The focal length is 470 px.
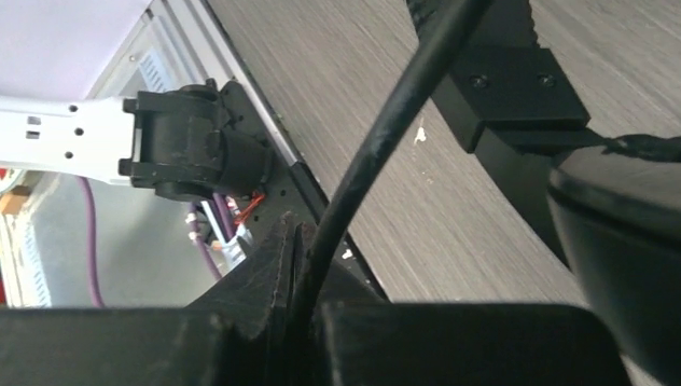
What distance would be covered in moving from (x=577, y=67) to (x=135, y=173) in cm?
32.0

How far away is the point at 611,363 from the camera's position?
35 millimetres

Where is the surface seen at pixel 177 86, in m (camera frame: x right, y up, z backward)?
(-0.201, 0.130, -0.554)

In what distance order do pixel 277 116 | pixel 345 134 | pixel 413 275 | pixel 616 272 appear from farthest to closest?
1. pixel 277 116
2. pixel 345 134
3. pixel 413 275
4. pixel 616 272

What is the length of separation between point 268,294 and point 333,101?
1.185 feet

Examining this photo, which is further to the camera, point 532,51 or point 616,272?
point 532,51

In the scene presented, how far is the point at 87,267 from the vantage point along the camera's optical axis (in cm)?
62.0

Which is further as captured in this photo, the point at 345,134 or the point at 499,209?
the point at 345,134

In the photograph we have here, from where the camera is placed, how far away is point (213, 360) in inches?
1.43

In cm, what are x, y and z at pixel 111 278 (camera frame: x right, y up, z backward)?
(-29.8, -11.2, -58.6)

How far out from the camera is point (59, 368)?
0.031 metres

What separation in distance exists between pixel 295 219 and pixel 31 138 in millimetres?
222

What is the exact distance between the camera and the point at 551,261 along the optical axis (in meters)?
0.325

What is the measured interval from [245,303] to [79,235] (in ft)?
2.185

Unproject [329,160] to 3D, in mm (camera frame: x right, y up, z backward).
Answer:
(-11, 30, -427)

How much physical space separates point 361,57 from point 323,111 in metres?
0.060

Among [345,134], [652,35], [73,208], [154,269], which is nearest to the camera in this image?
[652,35]

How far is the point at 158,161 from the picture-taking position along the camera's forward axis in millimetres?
342

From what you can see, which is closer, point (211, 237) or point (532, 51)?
point (532, 51)

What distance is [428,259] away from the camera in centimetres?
36.9

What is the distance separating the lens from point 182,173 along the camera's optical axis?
34.9 centimetres

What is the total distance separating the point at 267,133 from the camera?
18.15 inches

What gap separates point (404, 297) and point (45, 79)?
572 millimetres
